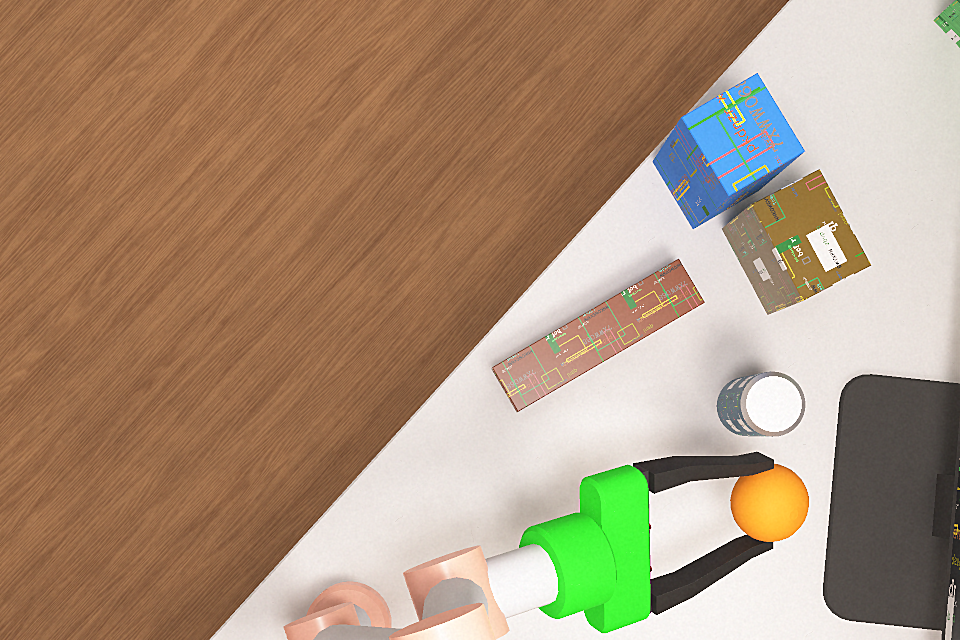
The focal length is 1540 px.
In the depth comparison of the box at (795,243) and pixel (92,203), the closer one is the box at (795,243).
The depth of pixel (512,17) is seven feet.
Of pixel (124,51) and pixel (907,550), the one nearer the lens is pixel (907,550).
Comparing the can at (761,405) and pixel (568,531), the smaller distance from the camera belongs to pixel (568,531).
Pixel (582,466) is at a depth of five feet.
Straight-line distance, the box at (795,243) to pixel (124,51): four feet.
